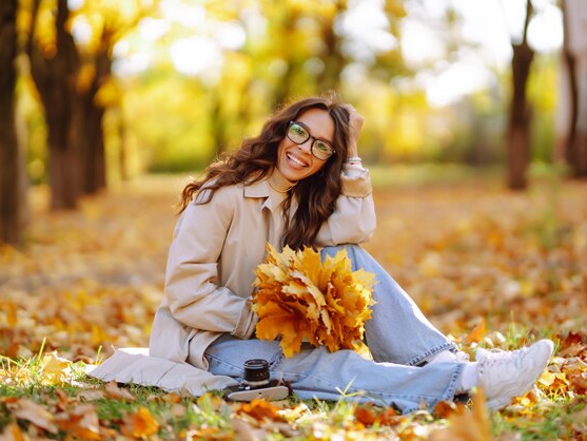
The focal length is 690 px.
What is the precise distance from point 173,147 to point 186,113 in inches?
437

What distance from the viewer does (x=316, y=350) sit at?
3.05 meters

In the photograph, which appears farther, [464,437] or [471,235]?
[471,235]

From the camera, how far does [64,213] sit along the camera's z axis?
12.9 m

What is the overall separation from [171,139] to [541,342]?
114 ft

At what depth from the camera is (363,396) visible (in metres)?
2.86

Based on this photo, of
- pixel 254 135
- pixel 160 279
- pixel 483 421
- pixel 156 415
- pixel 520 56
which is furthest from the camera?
pixel 520 56

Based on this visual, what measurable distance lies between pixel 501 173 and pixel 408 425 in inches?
799

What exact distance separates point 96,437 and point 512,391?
159 centimetres

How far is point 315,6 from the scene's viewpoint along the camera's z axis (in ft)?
46.5

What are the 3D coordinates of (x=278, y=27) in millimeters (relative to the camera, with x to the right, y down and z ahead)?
(-387, -5052, 18230)

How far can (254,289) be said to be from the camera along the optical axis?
330cm

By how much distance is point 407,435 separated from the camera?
251 cm

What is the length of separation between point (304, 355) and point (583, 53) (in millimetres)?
16436

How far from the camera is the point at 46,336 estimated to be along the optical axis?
4412mm

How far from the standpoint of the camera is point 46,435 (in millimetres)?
2440

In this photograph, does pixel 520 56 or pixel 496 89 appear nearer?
pixel 520 56

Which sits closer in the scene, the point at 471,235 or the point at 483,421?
the point at 483,421

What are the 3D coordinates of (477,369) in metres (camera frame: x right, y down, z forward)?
(0.74, 0.60, 2.78)

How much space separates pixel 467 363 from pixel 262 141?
56.2 inches

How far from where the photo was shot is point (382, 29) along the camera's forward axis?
1797 cm

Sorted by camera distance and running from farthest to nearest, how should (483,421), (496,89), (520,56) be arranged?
(496,89)
(520,56)
(483,421)

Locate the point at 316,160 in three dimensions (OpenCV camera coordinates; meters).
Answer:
(0.11, -0.29, 3.34)
